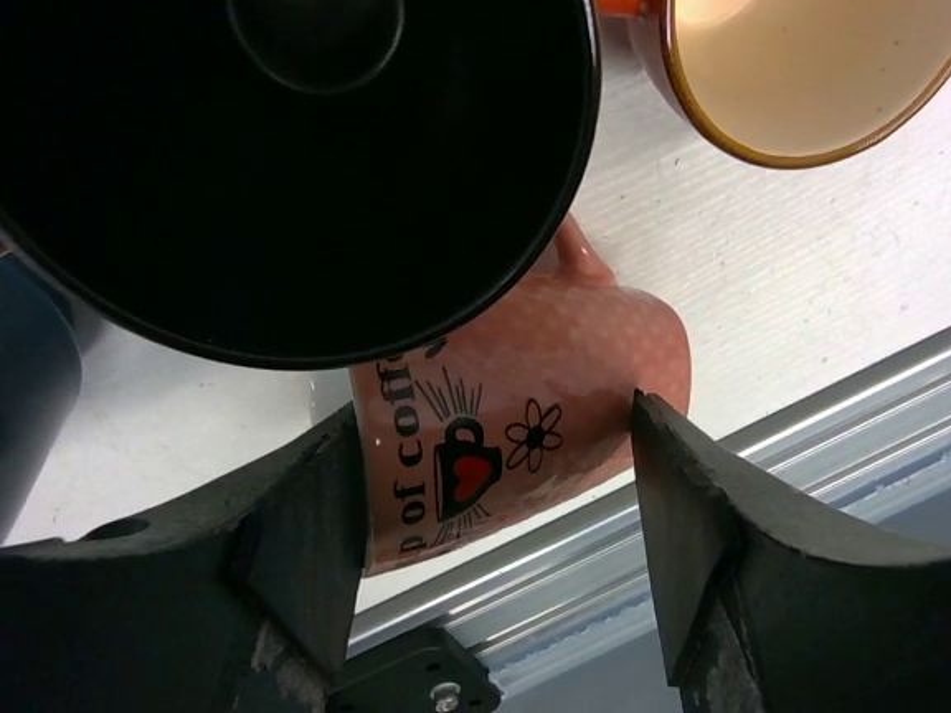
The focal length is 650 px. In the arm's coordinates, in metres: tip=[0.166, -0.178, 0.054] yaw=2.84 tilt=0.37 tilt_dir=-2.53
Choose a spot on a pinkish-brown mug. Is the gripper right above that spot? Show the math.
Pinkish-brown mug: at (529, 383)
Going straight down, the gripper lands at: (503, 428)
Offset right in the image ≈ 0.004 m
Offset up in the image ≈ 0.020 m
Image right, in the arm's axes = (cos(yaw), sin(yaw)) = (cos(2.84), sin(2.84)) = (-0.955, 0.297)
Image up, in the arm's axes = (-sin(yaw), cos(yaw)) = (-0.297, -0.955)
Move = offset right × image right + offset up × image up = 0.004 × (-0.955, 0.297) + 0.020 × (-0.297, -0.955) = (-0.010, -0.018) m
Goal = tip + move = (0.166, -0.178) + (-0.010, -0.018) = (0.156, -0.196) m
Length of the move = √((-0.010)² + (-0.018)²) = 0.021 m
Lined up (within 0.02 m)? 0.021 ≥ 0.02, so no
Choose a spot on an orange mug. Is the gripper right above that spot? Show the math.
Orange mug: at (826, 37)
Going straight down, the gripper lands at: (503, 428)
Offset right in the image ≈ 0.076 m
Offset up in the image ≈ 0.080 m
Image right, in the arm's axes = (cos(yaw), sin(yaw)) = (cos(2.84), sin(2.84)) = (-0.955, 0.297)
Image up, in the arm's axes = (-sin(yaw), cos(yaw)) = (-0.297, -0.955)
Move = offset right × image right + offset up × image up = 0.076 × (-0.955, 0.297) + 0.080 × (-0.297, -0.955) = (-0.096, -0.054) m
Goal = tip + move = (0.166, -0.178) + (-0.096, -0.054) = (0.070, -0.232) m
Length of the move = √((-0.096)² + (-0.054)²) = 0.110 m
Lined up (within 0.02 m)? 0.110 ≥ 0.02, so no
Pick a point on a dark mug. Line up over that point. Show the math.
Dark mug: at (298, 119)
Going straight down, the gripper lands at: (503, 428)
Offset right in the image ≈ -0.036 m
Offset up in the image ≈ 0.064 m
Image right, in the arm's axes = (cos(yaw), sin(yaw)) = (cos(2.84), sin(2.84)) = (-0.955, 0.297)
Image up, in the arm's axes = (-sin(yaw), cos(yaw)) = (-0.297, -0.955)
Move = offset right × image right + offset up × image up = -0.036 × (-0.955, 0.297) + 0.064 × (-0.297, -0.955) = (0.015, -0.072) m
Goal = tip + move = (0.166, -0.178) + (0.015, -0.072) = (0.181, -0.250) m
Length of the move = √(0.015² + (-0.072)²) = 0.074 m
Lined up before moving (within 0.02 m)? 0.074 ≥ 0.02, so no
